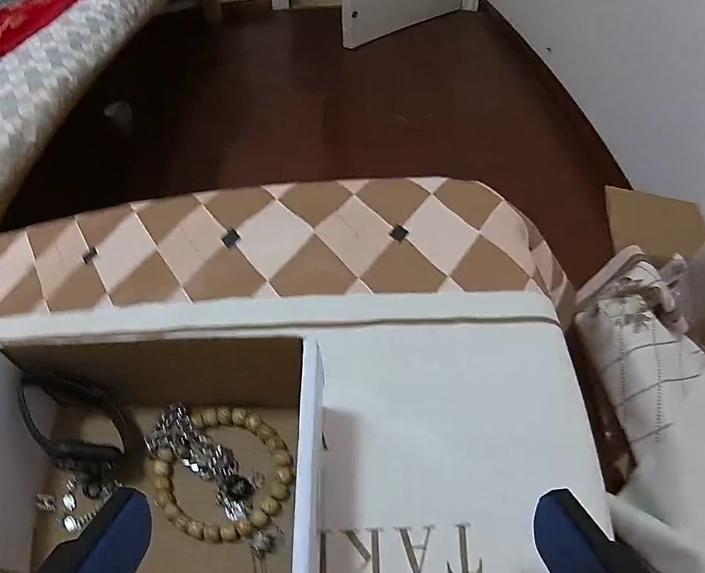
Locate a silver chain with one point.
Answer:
(195,443)

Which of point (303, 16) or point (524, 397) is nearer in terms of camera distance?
point (524, 397)

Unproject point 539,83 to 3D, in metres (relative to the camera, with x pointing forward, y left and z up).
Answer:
(1.429, -0.648, 0.736)

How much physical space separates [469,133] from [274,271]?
1057 millimetres

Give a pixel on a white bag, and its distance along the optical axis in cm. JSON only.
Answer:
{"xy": [645, 361], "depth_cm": 53.7}

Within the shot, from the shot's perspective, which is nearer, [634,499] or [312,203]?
[312,203]

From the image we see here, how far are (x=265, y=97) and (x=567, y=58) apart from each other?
945mm

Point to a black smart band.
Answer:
(76,428)

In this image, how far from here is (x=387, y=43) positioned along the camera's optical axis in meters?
1.586

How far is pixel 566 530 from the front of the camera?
3.37 inches

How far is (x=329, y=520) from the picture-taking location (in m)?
0.213

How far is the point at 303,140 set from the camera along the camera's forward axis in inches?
46.34

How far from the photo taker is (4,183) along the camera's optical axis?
0.504 m

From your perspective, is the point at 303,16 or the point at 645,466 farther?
the point at 303,16

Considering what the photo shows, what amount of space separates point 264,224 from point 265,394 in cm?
14.7

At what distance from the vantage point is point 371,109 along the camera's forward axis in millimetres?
1274

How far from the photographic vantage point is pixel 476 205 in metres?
0.355

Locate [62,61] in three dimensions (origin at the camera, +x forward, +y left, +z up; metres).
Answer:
(0.661, 0.522, 0.444)

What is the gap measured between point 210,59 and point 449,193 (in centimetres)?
155.7

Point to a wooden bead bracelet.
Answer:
[263,436]

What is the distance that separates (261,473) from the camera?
0.228 m
